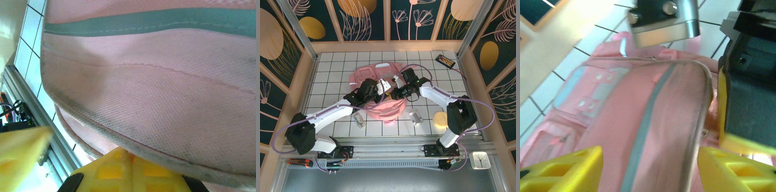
How far away from the viewer does the surface at (x=595, y=36) sit in cm? Answer: 48.6cm
How far apart are the surface at (x=595, y=36) and the surface at (x=732, y=49) in real space, point to point in cm? Answer: 48.0cm
Any idea how far the surface at (x=628, y=7) is from the surface at (x=539, y=100) in cm? Answer: 38.8cm
In this picture, how far from the camera is the surface at (x=604, y=12) in cm? Answer: 52.3cm
Please tell me the depth of the surface at (x=746, y=173) as seen from the camera. [cm] Answer: 7.3cm
The surface at (x=539, y=100): more than 20cm from the lens or not? Answer: yes
Distance between the surface at (x=746, y=173) and the surface at (x=570, y=159) please
[cm] Answer: 8.3cm
